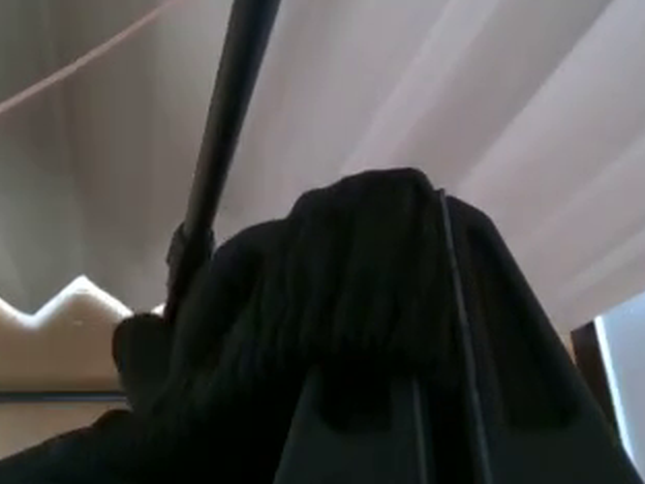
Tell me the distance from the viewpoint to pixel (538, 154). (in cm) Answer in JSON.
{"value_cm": 82.4}

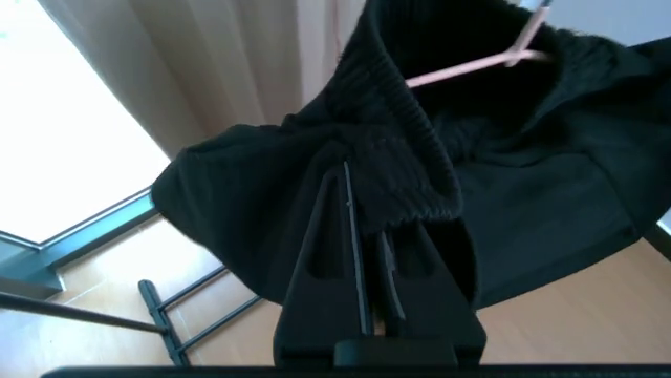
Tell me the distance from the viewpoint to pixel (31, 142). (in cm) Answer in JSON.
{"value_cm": 88.3}

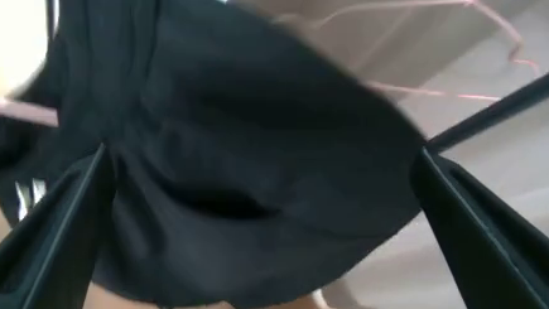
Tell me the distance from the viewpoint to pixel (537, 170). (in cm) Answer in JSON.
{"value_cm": 67.4}

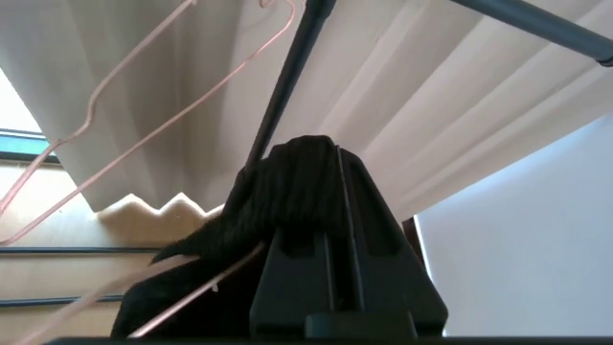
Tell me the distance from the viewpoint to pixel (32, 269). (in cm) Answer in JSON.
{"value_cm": 97.9}

